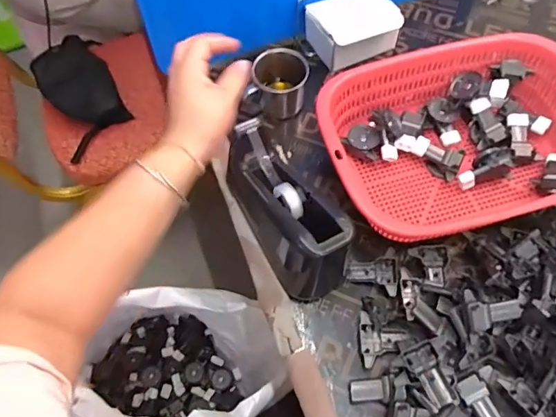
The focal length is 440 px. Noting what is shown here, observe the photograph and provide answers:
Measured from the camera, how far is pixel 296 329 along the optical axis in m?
0.505

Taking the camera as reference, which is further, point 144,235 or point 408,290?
point 408,290

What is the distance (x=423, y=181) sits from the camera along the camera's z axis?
0.581 m

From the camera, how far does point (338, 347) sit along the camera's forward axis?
48.8 cm

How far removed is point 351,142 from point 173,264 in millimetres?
1001

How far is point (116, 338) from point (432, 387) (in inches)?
29.99

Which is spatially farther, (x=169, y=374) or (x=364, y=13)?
(x=169, y=374)

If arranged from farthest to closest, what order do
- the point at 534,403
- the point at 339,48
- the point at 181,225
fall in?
the point at 181,225
the point at 339,48
the point at 534,403

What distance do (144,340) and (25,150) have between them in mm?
808

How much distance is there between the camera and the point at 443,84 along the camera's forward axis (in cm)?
62.7

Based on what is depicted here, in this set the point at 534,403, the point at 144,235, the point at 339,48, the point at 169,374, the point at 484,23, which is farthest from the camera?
the point at 169,374

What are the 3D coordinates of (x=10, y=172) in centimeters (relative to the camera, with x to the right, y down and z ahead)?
(-55.8, -7.6, 93.8)

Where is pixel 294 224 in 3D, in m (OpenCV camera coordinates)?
(0.018, 0.017, 0.467)

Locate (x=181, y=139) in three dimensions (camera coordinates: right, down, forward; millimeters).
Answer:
(-88, -63, 406)

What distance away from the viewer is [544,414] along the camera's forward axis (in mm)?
436

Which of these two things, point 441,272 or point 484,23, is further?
point 484,23

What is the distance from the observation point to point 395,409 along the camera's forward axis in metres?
0.436

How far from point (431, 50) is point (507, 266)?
291 mm

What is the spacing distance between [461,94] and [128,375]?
0.824 metres

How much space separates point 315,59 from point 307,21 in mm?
57

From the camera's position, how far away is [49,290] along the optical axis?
0.353 m

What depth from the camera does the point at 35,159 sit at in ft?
4.689

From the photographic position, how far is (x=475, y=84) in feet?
1.905
